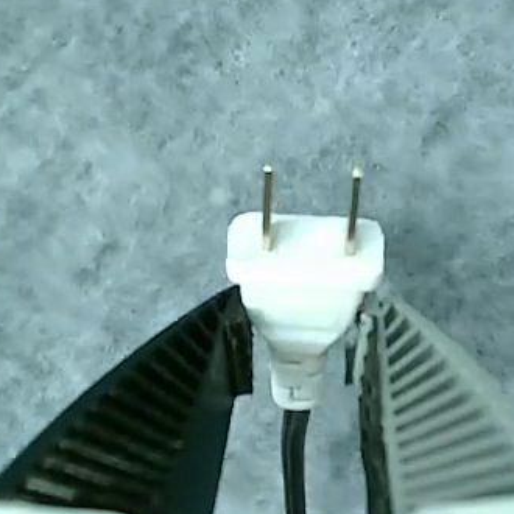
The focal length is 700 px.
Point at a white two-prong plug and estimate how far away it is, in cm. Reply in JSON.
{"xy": [304, 270], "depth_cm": 11.6}
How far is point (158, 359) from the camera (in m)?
0.110
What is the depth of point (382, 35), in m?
0.134
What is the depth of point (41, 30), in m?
0.136
